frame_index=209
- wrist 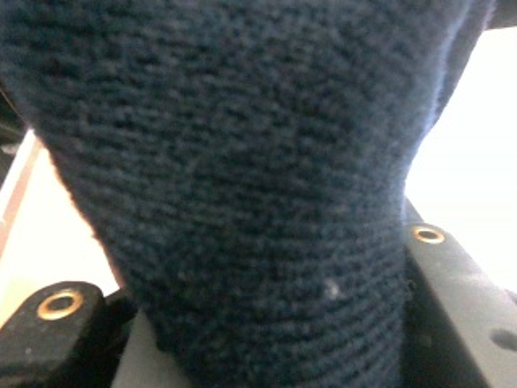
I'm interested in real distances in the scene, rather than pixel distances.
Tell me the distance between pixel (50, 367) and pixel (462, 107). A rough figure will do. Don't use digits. forty-seven centimetres
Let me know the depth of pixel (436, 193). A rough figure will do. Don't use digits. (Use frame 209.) thirty centimetres
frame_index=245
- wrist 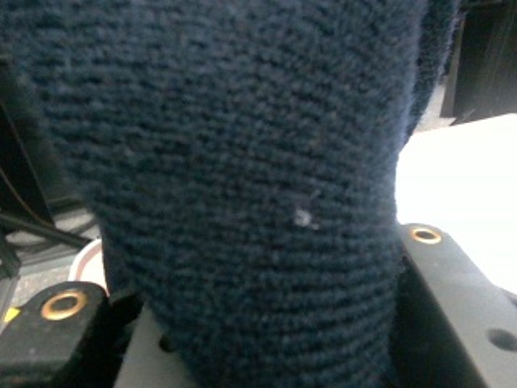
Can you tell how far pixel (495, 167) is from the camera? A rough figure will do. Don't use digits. fifty-six centimetres
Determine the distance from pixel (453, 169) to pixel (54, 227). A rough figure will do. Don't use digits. one hundred twenty-eight centimetres
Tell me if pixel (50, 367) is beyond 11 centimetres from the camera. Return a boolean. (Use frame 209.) false
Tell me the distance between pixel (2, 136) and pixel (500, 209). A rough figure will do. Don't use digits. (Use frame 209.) one hundred thirty-five centimetres
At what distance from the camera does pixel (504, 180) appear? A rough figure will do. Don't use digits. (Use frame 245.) fifty-two centimetres
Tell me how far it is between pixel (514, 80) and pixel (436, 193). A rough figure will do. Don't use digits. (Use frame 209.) twenty-nine centimetres
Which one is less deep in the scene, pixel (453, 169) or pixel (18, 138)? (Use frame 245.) pixel (453, 169)
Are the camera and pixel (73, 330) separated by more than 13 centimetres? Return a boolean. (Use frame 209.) false
